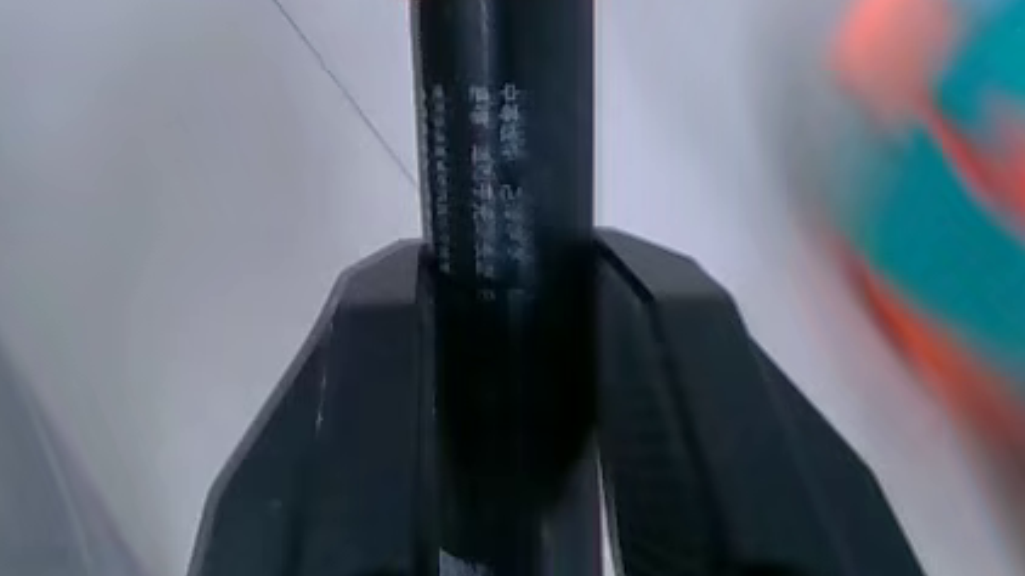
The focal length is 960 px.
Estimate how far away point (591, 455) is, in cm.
9.4
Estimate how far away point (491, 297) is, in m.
0.09
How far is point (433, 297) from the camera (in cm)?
8.8
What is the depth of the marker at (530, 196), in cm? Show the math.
True size ≈ 1.6 cm
Endpoints: (424, 198), (591, 196)
Apparent size = sqrt((591 - 424)^2 + (198 - 196)^2) = 167 px
Distance from the camera = focal length * true size / apparent size = 960 * 1.6 / 167 = 9.2 cm
